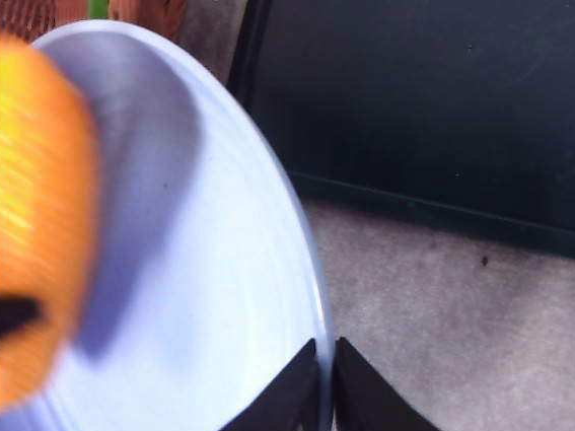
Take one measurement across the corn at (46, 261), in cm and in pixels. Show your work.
Real size ~ 11.1 cm
Edge pixels: (46, 58), (46, 381)
Apparent size = 381 - 58 = 323 px
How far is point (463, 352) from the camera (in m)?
0.202
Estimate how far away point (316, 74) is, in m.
0.254
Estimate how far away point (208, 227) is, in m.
0.162
